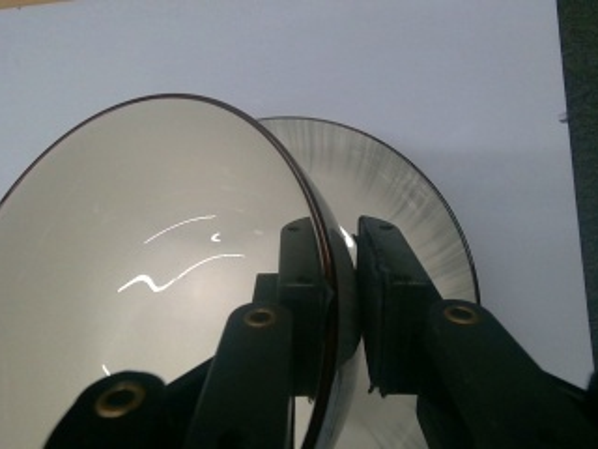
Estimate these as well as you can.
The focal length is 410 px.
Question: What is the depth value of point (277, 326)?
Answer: Point (277, 326) sits about 66 mm away.

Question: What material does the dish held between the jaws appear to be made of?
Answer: It appears to be made of glazed ceramic.

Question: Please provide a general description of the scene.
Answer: A dark gripper is holding a glossy, off-white dish with a dark rim by its edge. Behind it, a second round dish with a streaked grey surface rests on a plain pale surface. A dark area is visible along the right edge of the photo.

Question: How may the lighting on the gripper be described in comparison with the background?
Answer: Dim, with the gripper largely in shadow

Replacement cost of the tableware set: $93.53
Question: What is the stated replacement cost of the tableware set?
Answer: The stated replacement cost of the tableware set is $93.53.

